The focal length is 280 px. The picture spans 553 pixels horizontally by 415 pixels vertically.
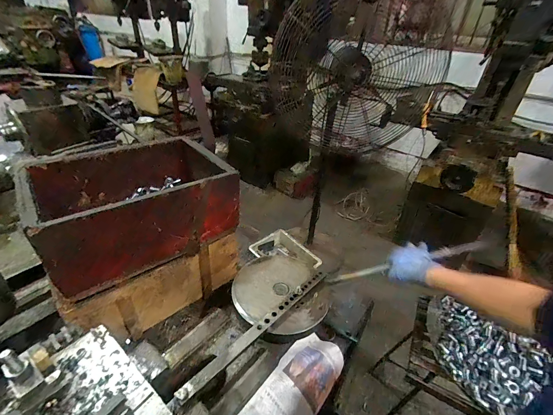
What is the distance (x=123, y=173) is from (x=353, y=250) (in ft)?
5.529

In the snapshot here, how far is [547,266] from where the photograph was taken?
2.107 m

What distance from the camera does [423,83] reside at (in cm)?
150.3

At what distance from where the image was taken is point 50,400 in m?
0.325

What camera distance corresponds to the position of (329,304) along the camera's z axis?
69.5 cm

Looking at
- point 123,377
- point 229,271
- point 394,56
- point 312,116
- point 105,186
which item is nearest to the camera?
point 123,377

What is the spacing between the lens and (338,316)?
2.218 ft

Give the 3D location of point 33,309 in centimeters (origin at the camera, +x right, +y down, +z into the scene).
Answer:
(-56.1, 23.5, 65.7)

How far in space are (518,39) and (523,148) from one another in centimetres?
55.9

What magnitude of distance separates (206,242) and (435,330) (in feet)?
2.041

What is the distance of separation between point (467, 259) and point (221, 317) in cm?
220.0

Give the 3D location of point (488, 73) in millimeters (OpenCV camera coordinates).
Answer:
(1101, -693, 1474)

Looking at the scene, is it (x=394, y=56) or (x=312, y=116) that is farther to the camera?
(x=312, y=116)

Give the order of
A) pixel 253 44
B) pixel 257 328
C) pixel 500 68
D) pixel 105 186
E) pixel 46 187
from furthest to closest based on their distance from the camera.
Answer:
pixel 253 44 > pixel 500 68 > pixel 105 186 > pixel 46 187 > pixel 257 328

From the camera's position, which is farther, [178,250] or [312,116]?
[312,116]

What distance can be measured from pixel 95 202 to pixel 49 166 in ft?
0.364

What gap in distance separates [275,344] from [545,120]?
2722 millimetres

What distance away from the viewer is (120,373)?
0.367 metres

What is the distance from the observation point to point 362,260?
2.049 m

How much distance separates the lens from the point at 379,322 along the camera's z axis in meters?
1.427

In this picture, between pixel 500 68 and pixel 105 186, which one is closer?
pixel 105 186

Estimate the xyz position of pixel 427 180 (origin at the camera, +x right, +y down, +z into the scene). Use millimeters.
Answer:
(994, -177, 1866)

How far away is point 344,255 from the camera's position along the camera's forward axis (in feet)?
6.526
